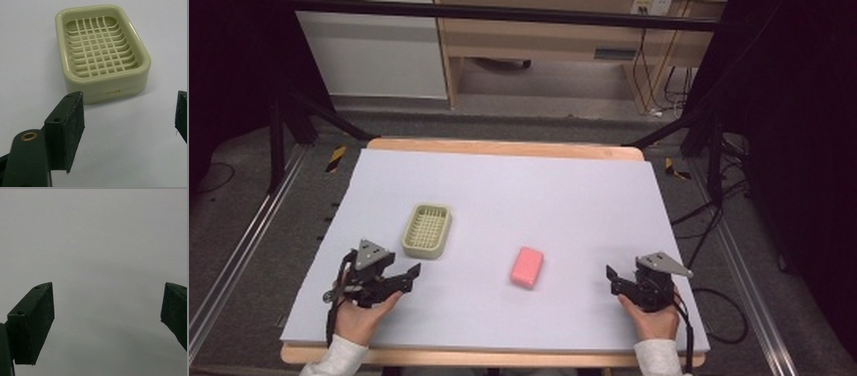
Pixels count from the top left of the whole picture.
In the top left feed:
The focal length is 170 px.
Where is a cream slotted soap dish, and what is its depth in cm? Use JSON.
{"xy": [102, 50], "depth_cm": 19.0}
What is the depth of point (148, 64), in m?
0.159
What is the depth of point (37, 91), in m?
0.176
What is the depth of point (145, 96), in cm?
17.7
